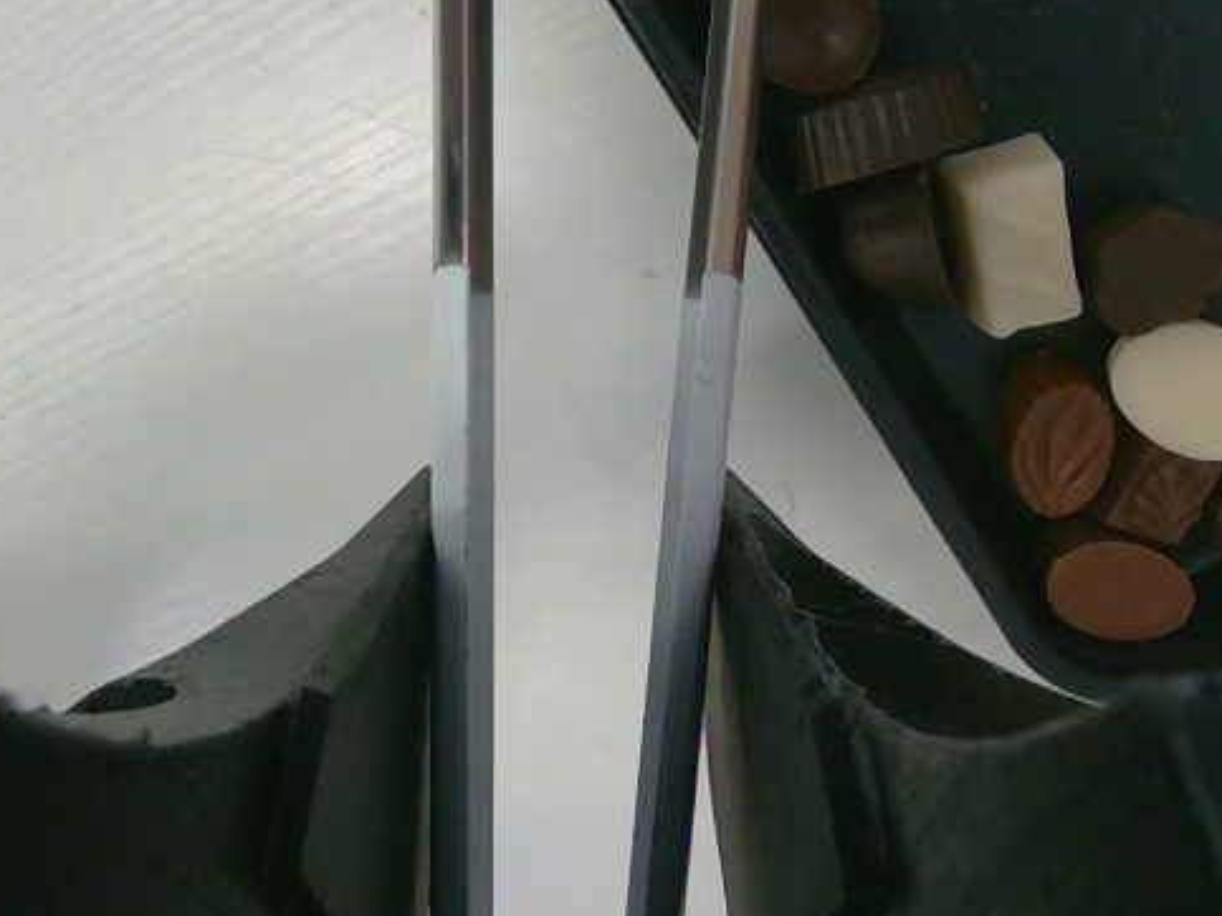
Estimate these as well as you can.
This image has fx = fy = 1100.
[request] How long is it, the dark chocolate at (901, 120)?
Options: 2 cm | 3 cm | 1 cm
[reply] 3 cm
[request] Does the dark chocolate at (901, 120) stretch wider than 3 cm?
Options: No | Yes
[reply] No
